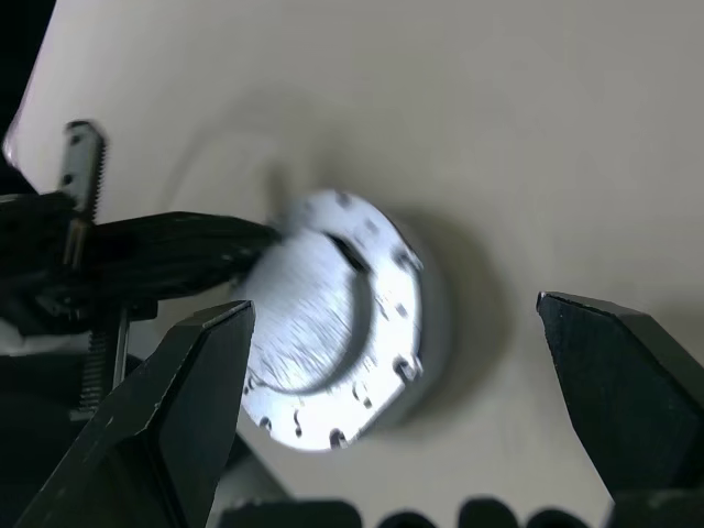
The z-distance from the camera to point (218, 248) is 16.8 centimetres.
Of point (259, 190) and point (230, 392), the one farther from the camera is point (259, 190).
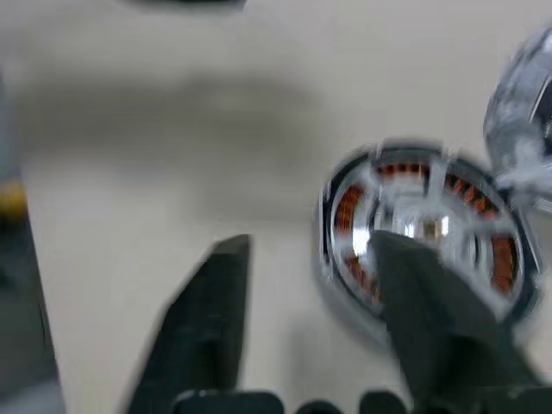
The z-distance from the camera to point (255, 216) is 16.6 centimetres.
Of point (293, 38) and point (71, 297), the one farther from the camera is point (293, 38).
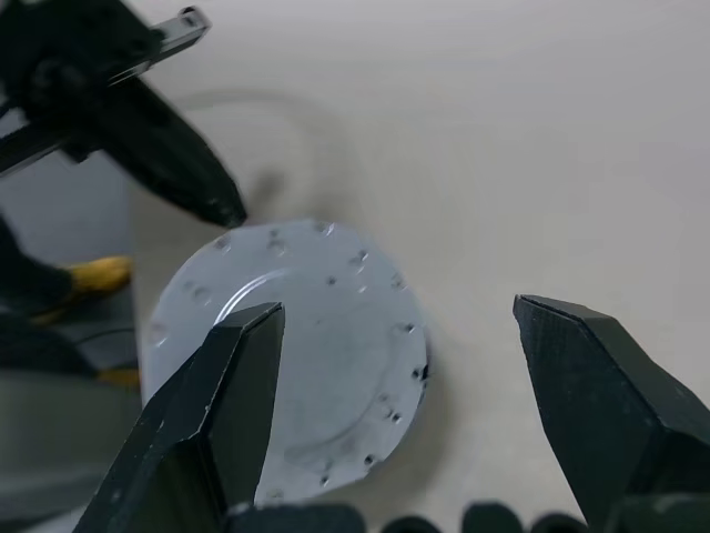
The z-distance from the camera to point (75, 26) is 15.3 centimetres.
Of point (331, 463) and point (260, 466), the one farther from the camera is point (331, 463).
